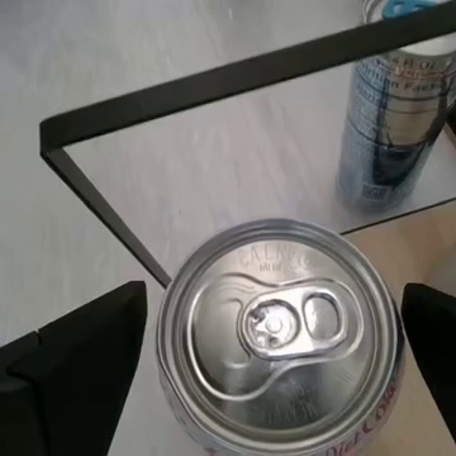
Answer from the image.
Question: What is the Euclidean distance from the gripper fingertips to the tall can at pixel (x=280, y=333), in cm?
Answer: 1.5

